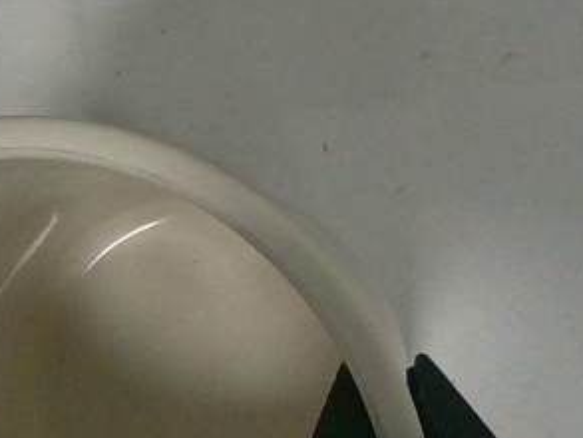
A string stretched from point (158,397) to point (480,365) would measure 2.8 inches.
The camera depth at point (205,395) is 6.3 inches.
The distance from point (506,0) to point (205,395) is 4.3 inches.
The distance from the camera to point (78,403) is 6.3 inches.
